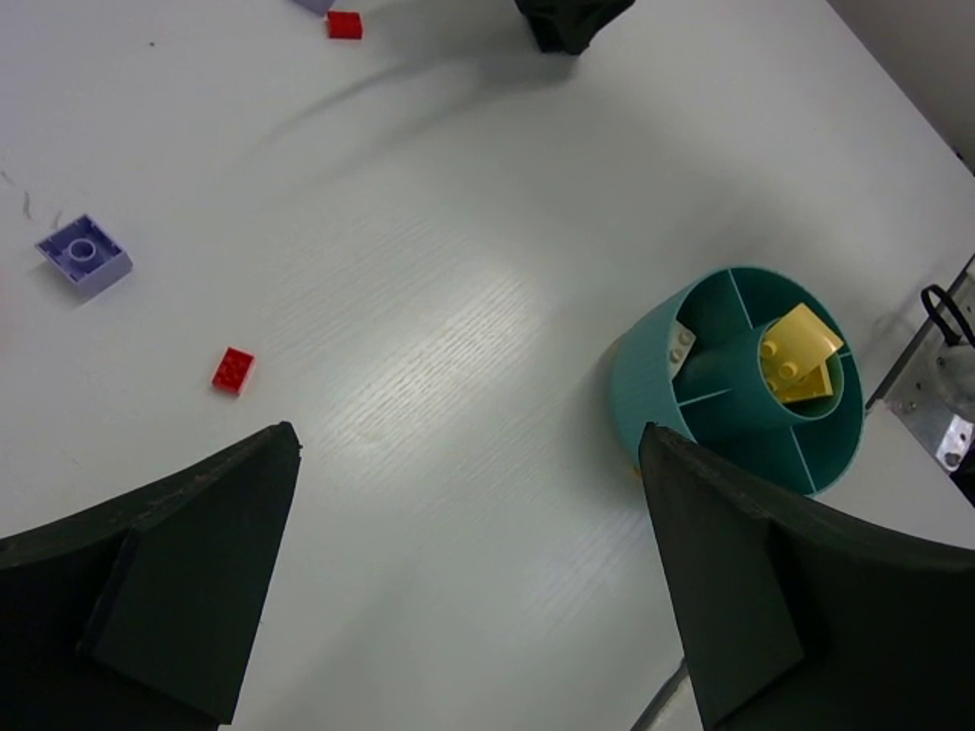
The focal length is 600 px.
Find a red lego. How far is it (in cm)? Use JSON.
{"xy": [232, 373], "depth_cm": 34.9}
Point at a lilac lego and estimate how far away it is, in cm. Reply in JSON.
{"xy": [83, 252], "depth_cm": 33.8}
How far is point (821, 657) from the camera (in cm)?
6.8
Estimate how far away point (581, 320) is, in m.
0.441
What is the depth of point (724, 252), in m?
0.502
